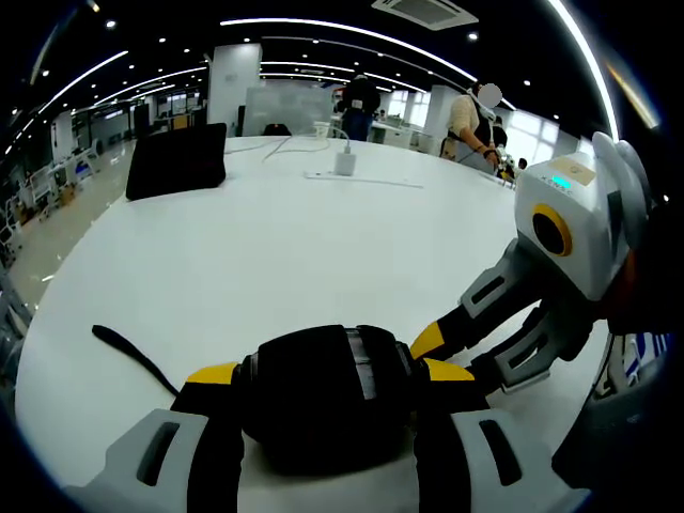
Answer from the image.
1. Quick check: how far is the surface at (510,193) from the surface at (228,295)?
Roughly 1253 mm in a straight line.
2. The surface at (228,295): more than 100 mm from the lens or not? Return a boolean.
True
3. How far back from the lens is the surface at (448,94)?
Somewhere near 4267 mm.
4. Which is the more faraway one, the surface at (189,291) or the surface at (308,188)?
The surface at (308,188) is further.
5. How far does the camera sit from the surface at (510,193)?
869 mm, roughly.
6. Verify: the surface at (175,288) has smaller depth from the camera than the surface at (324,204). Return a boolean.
True
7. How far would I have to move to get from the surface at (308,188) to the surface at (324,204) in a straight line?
It comes to 75 mm.
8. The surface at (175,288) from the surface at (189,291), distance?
Around 19 mm.
